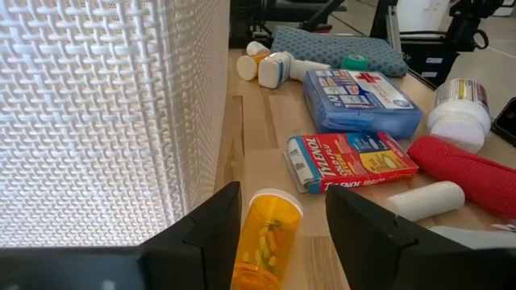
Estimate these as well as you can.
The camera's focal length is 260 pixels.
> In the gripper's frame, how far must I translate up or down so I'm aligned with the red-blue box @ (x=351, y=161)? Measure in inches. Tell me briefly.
It's 2.7 in down in the gripper's frame.
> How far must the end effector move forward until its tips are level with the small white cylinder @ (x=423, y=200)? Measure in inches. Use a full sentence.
Along the tool axis, the small white cylinder @ (x=423, y=200) sits beyond the tool tip by 5.3 in.
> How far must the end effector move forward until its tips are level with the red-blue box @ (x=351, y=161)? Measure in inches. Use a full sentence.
Along the tool axis, the red-blue box @ (x=351, y=161) sits beyond the tool tip by 7.7 in.
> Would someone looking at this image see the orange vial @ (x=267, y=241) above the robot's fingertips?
No.
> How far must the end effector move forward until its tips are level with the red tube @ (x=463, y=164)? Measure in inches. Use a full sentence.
Along the tool axis, the red tube @ (x=463, y=164) sits beyond the tool tip by 7.0 in.
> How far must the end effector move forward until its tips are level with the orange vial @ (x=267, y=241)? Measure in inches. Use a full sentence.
Along the tool axis, the orange vial @ (x=267, y=241) sits beyond the tool tip by 3.1 in.
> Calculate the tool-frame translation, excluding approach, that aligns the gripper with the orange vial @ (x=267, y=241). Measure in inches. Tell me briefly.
Move 0.2 in to the left and 3.6 in down.
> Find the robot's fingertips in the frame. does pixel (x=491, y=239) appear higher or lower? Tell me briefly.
Pixel (x=491, y=239) is lower in the frame.
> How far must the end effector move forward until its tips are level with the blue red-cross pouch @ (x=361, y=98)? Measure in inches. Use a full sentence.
Along the tool axis, the blue red-cross pouch @ (x=361, y=98) sits beyond the tool tip by 12.4 in.
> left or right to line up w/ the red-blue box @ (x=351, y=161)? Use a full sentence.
For alignment with the red-blue box @ (x=351, y=161), the direction of travel is right.
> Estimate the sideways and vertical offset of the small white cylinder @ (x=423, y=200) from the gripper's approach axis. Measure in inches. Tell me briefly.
You'd move 6.1 in to the right and 3.4 in down.
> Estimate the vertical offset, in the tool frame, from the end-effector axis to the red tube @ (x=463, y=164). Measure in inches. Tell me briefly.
The gripper should go 2.6 in down.
